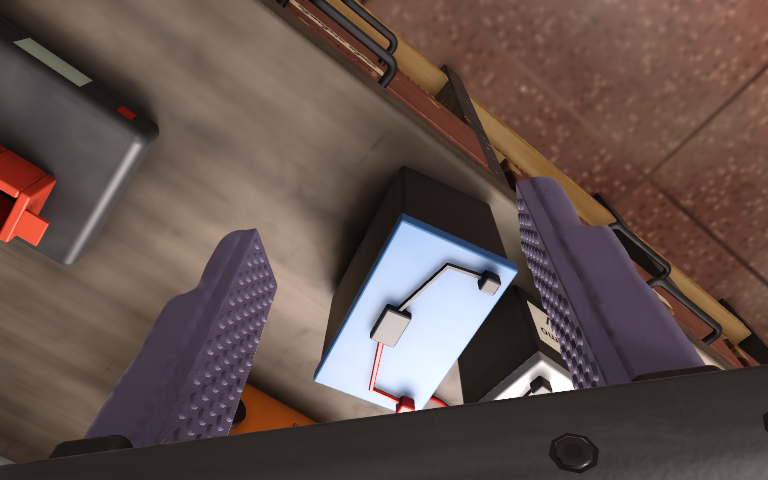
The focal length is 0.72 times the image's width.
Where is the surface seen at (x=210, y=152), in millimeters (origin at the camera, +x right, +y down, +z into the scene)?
(-143, -72, 459)

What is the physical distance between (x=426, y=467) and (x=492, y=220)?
0.39 m

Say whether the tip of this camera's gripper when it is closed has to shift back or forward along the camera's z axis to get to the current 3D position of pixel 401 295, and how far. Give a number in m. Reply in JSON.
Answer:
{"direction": "forward", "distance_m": 0.234}

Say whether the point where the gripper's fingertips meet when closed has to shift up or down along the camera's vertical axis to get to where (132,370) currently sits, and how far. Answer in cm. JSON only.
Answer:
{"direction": "down", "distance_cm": 2.6}

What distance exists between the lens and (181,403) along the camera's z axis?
0.10 metres

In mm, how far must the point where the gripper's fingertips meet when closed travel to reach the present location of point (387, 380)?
292

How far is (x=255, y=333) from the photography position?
137 mm

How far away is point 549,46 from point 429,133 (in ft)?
3.06

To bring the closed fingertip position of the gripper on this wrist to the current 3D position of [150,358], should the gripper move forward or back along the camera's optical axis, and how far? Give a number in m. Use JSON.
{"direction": "back", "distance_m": 0.045}

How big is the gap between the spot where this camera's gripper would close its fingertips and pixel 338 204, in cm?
33.0

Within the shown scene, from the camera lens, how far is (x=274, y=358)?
560 millimetres

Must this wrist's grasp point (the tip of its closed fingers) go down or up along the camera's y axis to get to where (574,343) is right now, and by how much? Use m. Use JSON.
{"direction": "down", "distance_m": 0.019}

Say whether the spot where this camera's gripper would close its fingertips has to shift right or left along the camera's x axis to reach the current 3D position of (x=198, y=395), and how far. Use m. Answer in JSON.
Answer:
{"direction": "left", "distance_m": 0.036}

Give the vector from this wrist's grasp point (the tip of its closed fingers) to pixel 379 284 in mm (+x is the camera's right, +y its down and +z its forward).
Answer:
(-5, 32, 230)

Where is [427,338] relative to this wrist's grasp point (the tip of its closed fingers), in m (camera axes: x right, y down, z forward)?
(0.030, 0.072, 0.251)

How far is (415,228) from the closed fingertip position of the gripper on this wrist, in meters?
0.21

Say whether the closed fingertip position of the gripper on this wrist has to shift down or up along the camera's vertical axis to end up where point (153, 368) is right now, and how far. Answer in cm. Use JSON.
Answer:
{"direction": "down", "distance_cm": 2.5}

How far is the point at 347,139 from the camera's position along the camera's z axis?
45.1 centimetres

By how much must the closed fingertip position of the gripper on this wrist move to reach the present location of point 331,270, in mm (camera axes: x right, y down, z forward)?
(-50, 29, 357)

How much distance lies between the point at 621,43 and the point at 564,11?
0.497 feet
